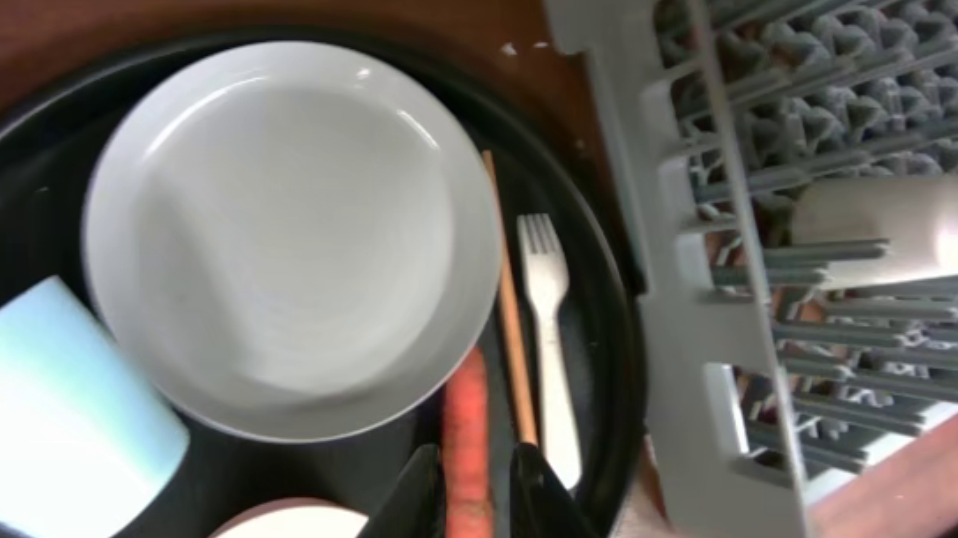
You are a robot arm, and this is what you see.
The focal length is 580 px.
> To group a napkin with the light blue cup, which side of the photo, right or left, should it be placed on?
Left
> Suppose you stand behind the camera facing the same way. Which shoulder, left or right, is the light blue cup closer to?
Left
